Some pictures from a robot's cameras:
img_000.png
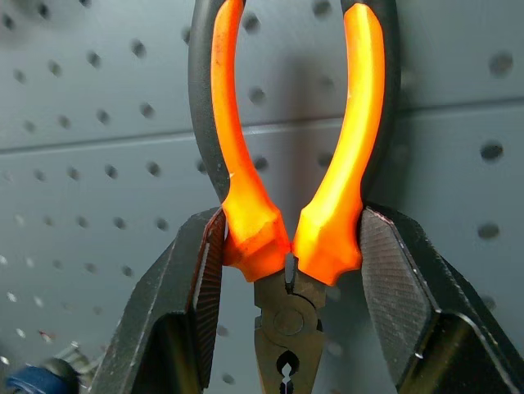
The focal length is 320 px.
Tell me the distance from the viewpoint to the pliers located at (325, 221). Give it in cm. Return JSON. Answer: {"value_cm": 8.3}
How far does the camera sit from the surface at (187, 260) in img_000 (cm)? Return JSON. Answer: {"value_cm": 6.9}
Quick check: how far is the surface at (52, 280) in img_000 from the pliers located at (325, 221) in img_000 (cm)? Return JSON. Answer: {"value_cm": 16.6}
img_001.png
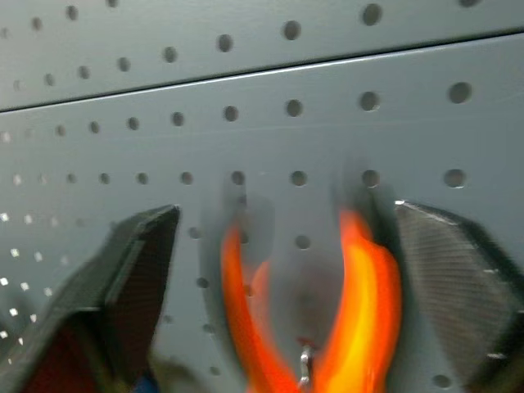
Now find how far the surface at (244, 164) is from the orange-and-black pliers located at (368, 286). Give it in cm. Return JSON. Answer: {"value_cm": 6.1}
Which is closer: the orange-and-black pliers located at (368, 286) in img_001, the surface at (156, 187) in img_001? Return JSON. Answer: {"value": "orange-and-black pliers located at (368, 286) in img_001"}
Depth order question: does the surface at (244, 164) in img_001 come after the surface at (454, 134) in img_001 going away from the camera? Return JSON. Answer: {"value": true}
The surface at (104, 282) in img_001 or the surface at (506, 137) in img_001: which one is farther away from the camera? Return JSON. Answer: {"value": "surface at (506, 137) in img_001"}
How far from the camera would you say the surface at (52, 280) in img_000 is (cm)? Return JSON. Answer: {"value_cm": 17.7}
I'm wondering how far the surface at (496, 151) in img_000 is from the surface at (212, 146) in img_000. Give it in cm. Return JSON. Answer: {"value_cm": 8.5}
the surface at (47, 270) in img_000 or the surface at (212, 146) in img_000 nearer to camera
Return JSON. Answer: {"value": "surface at (212, 146) in img_000"}
